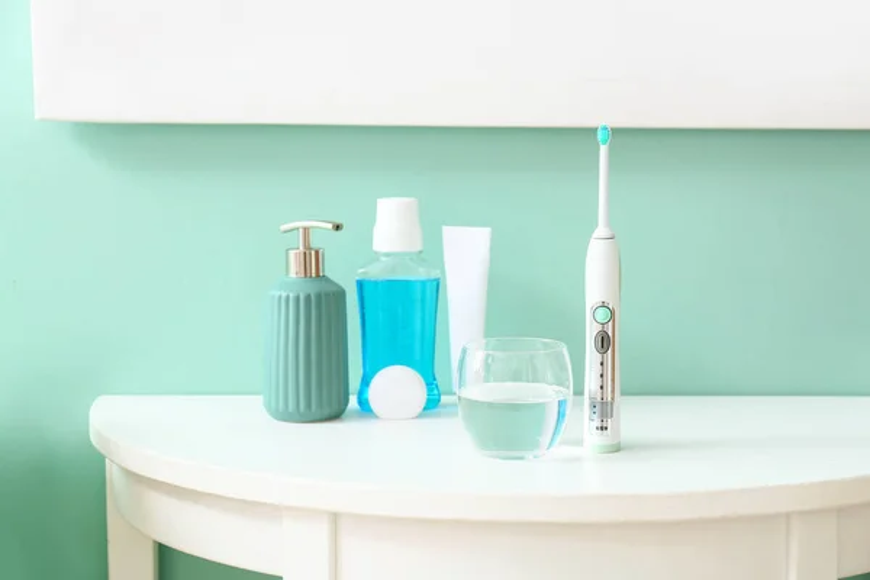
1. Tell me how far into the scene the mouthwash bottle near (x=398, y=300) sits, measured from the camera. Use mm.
About 1347 mm.
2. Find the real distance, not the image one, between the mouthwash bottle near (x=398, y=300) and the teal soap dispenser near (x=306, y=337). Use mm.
About 95 mm.
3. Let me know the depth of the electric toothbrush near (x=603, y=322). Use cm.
About 121.2 cm.
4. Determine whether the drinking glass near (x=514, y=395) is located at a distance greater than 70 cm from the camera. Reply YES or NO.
YES.
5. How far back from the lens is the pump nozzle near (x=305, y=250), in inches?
About 51.3 in.
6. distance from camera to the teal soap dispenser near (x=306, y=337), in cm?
About 129.1 cm.
